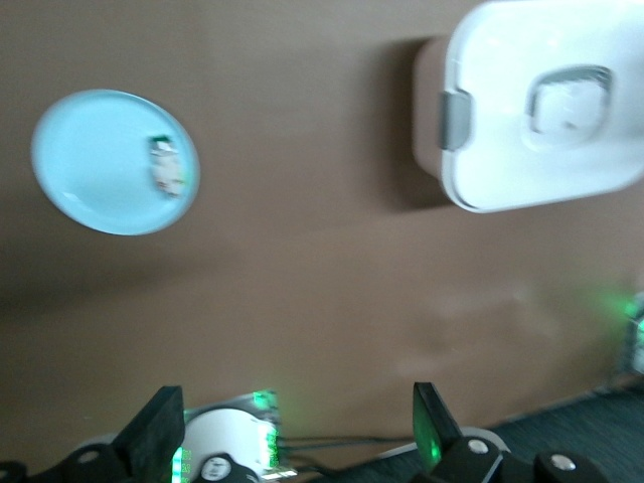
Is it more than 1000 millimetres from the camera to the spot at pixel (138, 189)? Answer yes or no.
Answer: no
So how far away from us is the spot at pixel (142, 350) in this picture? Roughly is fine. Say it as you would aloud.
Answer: six hundred sixteen millimetres
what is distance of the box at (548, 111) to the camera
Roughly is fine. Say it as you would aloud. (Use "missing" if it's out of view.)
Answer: four hundred seventy-two millimetres
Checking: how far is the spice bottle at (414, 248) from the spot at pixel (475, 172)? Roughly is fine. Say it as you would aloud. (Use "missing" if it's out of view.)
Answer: missing
